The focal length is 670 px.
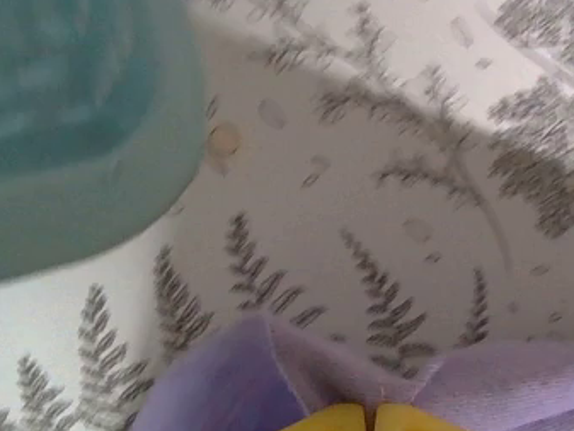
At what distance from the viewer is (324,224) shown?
176mm

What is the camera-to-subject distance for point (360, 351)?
17.8 cm

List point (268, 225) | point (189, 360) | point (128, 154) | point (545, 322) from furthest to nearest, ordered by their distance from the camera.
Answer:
point (545, 322) > point (268, 225) > point (189, 360) > point (128, 154)

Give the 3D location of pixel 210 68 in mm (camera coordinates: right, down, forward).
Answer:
(-19, -37, 168)

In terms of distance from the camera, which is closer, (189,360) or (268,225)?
(189,360)

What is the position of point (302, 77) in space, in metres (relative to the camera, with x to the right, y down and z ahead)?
(0.004, -0.036, 0.175)

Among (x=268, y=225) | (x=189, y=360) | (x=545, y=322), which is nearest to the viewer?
(x=189, y=360)

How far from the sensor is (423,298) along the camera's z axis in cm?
18.4

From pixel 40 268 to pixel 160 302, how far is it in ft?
0.287

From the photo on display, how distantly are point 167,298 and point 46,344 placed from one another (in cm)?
2.8

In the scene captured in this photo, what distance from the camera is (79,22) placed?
15.7 centimetres

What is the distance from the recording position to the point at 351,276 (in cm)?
17.8

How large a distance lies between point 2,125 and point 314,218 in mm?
76

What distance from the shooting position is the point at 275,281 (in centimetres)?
17.2

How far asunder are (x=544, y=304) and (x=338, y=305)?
0.067 m

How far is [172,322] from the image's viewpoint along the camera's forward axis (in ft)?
0.542

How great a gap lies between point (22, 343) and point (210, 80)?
0.246ft

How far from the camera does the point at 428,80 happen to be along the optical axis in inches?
7.29

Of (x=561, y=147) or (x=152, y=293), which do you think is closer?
(x=152, y=293)

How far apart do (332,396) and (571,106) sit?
122 millimetres

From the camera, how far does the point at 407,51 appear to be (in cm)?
18.3

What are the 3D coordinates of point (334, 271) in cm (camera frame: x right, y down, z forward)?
(1.3, 1.5, 17.7)

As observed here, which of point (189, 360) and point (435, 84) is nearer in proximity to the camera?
point (189, 360)
